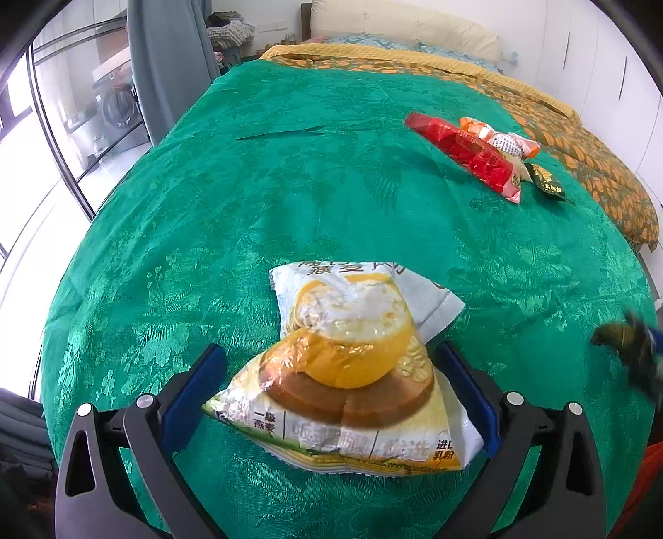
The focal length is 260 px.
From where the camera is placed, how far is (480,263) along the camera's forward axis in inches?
5.52

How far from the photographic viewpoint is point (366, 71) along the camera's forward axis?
53.8 centimetres

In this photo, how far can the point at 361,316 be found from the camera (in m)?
0.07

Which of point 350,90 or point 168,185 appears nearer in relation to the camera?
point 168,185

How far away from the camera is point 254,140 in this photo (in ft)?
0.79

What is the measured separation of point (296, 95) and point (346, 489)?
486 mm

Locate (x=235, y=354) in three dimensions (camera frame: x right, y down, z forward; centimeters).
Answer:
(-4.5, 3.6, 11.1)

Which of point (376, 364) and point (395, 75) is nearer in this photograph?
point (376, 364)

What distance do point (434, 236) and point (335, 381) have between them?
0.409 ft

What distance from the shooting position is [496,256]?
0.473ft

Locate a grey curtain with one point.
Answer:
(166, 62)

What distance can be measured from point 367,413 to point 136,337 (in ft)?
0.44

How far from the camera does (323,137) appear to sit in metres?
0.24

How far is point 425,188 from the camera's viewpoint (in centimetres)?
18.5

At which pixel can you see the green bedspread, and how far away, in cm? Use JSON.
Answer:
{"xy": [269, 174], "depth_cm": 19.8}

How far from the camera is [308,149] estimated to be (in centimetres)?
22.2

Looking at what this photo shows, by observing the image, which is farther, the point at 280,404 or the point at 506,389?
the point at 506,389

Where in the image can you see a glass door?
(62, 125)

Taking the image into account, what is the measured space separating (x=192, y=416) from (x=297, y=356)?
51 mm

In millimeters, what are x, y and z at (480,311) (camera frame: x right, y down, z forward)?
(82, 18, 121)
